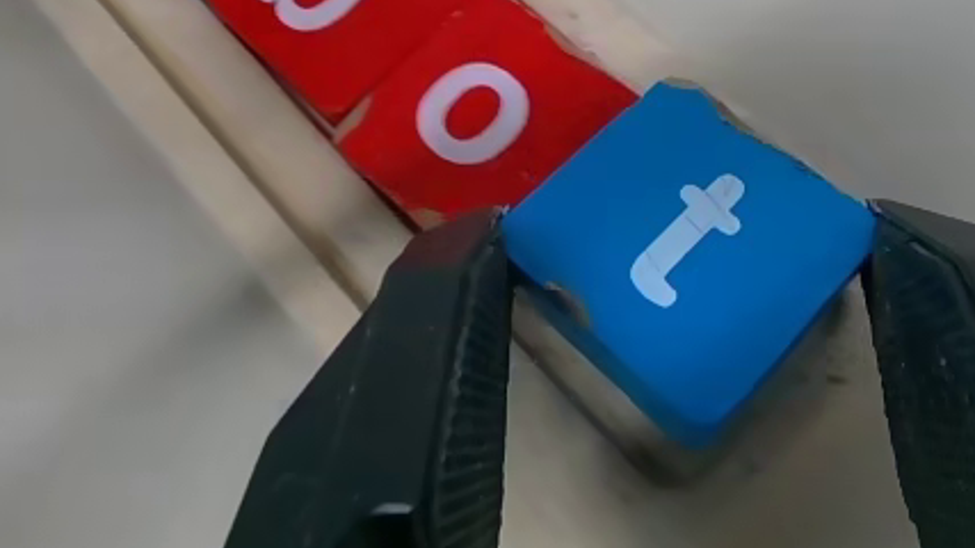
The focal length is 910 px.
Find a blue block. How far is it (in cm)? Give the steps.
Position in the image: (686, 236)
Opposite edges: (587, 147), (793, 347)
Apparent size = sqrt((793 - 587)^2 + (347 - 147)^2) = 287 px
Physical size ≈ 3.1 cm
Depth = focal length * physical size / apparent size = 910 * 3.1 / 287 = 9.8 cm
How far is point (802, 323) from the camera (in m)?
0.091
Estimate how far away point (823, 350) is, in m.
0.108
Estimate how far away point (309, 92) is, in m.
0.124
